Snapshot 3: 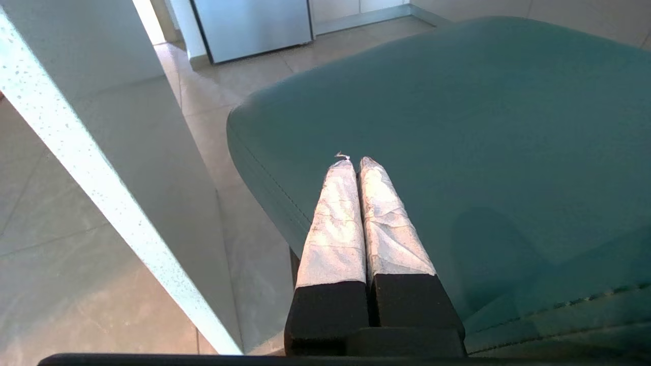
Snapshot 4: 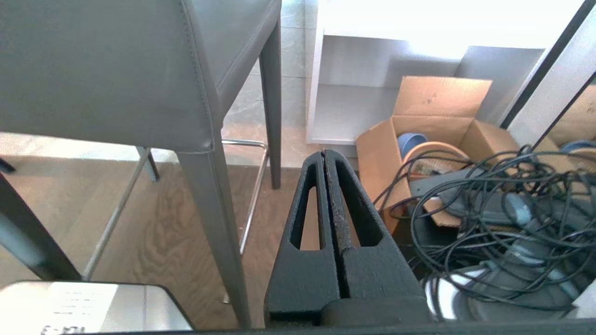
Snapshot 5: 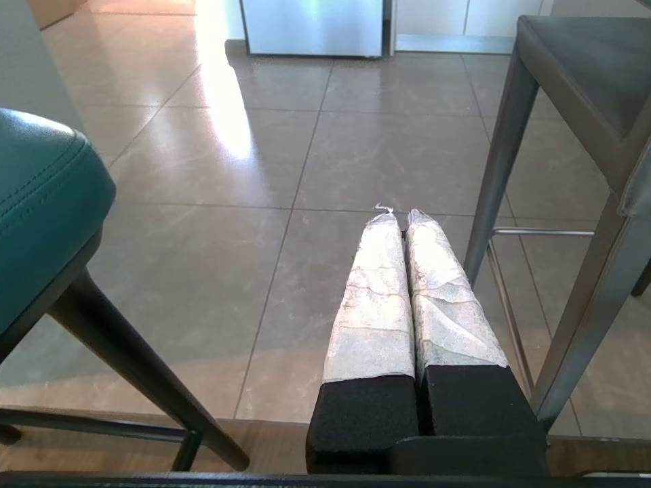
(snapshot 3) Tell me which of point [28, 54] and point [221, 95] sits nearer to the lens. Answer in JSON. {"estimate": "point [28, 54]"}
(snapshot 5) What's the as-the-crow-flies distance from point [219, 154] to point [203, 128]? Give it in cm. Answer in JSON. {"estimate_cm": 18.6}
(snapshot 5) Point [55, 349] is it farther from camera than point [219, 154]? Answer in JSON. {"estimate": false}
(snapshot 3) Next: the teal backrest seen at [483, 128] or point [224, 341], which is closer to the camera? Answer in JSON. {"estimate": "teal backrest seen at [483, 128]"}
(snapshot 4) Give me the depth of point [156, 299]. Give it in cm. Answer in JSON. {"estimate_cm": 47.6}
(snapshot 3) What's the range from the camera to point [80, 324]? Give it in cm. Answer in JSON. {"estimate_cm": 82.1}
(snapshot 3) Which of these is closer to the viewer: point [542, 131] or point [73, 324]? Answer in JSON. {"estimate": "point [542, 131]"}
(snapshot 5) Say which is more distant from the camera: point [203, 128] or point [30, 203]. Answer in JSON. {"estimate": "point [203, 128]"}
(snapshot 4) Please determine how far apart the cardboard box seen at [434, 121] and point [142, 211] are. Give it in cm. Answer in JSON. {"estimate_cm": 86.5}
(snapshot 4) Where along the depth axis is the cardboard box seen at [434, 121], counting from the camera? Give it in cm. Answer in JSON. {"estimate_cm": 82.5}
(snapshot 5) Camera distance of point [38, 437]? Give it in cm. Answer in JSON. {"estimate_cm": 76.8}
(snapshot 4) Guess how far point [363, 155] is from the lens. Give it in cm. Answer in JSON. {"estimate_cm": 81.7}
